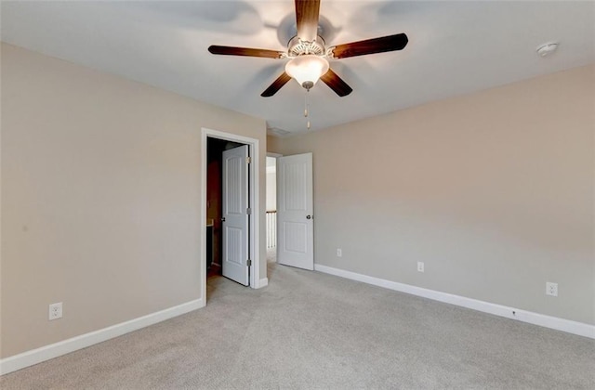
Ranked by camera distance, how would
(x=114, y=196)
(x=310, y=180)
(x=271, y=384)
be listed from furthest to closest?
(x=310, y=180), (x=114, y=196), (x=271, y=384)

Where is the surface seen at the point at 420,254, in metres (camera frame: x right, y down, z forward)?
(1.52, 0.74, 3.19)

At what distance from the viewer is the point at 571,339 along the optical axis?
220 centimetres

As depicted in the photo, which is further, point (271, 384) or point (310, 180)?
point (310, 180)

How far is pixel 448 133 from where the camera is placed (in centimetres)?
297

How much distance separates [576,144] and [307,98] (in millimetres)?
2527

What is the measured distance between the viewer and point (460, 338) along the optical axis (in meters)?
2.23

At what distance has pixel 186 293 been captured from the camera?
9.12 ft

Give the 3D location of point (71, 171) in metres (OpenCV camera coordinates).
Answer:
(-1.82, -0.19, 2.08)

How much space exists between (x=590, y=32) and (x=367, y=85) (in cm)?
154

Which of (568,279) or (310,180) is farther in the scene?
(310,180)

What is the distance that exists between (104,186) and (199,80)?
126 cm

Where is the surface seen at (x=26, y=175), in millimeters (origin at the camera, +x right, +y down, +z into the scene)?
(-1991, -140, 1897)

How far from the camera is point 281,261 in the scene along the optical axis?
468cm

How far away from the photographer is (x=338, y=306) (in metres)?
2.88

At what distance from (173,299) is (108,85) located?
83.6 inches

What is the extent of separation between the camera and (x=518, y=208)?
2.55m

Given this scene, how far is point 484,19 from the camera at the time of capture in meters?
1.63

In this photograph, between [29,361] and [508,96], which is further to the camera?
[508,96]

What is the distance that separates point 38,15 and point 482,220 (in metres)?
3.99

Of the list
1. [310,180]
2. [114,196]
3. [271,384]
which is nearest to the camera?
[271,384]

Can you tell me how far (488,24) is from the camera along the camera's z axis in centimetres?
169

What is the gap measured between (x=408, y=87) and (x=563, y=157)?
1.51m
